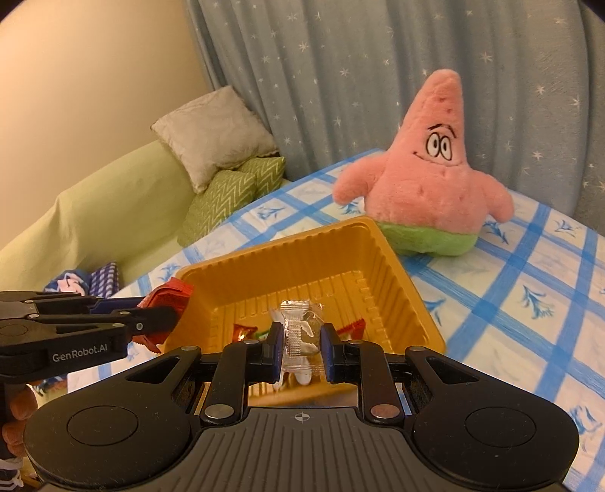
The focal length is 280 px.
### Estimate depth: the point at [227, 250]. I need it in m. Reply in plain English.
It's 0.493 m away.

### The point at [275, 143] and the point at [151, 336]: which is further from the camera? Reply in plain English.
It would be the point at [275, 143].

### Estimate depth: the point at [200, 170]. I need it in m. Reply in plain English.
Approximately 1.047 m.

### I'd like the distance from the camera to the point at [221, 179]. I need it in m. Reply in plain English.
1.017 m.

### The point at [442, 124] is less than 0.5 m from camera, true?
yes

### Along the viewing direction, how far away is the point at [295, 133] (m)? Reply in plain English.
1.089 m, roughly.

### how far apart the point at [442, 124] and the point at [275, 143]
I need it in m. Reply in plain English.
Somewhere around 1.020 m.

